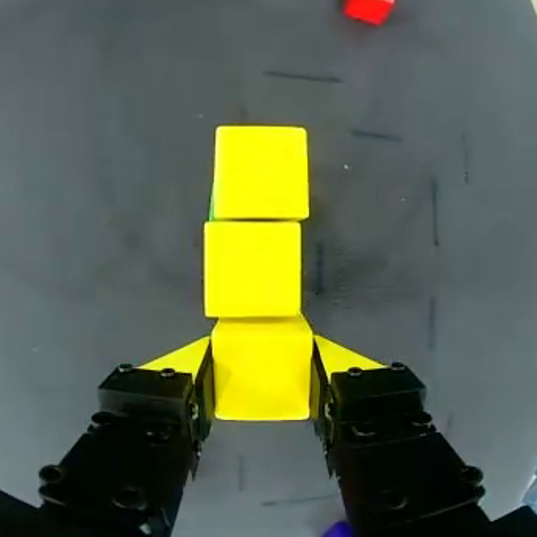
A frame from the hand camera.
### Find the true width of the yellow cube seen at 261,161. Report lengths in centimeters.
Somewhere near 3.0 centimeters.

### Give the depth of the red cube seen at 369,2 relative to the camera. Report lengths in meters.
I'd estimate 0.192 meters.

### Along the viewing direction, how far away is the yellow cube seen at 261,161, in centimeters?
Looks like 10.4 centimeters.

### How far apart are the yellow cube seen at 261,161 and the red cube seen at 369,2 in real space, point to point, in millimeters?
179 millimeters or so.

